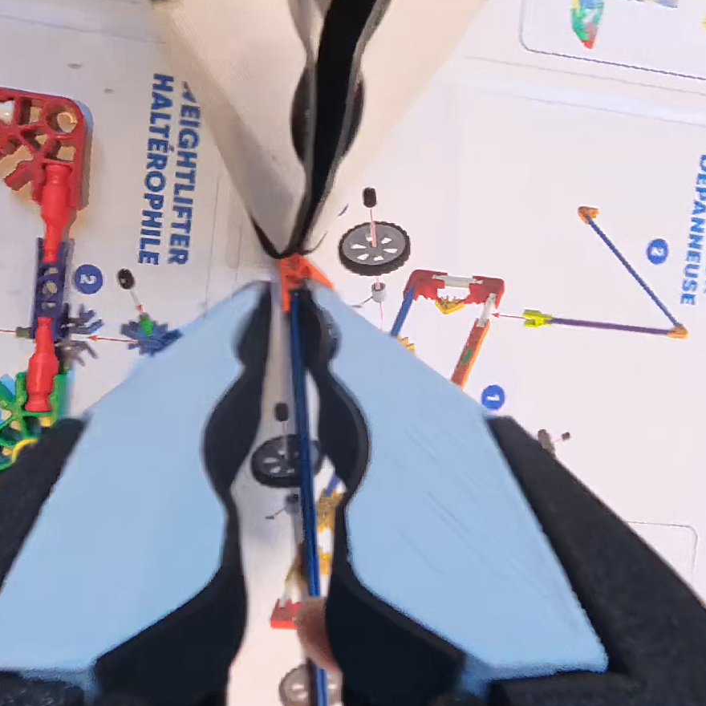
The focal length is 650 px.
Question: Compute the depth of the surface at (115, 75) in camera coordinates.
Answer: 14.6 cm

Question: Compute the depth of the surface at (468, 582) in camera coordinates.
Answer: 7.3 cm

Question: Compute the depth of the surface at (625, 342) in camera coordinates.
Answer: 18.1 cm

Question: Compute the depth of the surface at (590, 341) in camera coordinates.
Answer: 17.9 cm

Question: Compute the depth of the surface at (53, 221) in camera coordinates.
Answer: 13.8 cm

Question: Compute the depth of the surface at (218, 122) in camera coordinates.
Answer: 11.6 cm

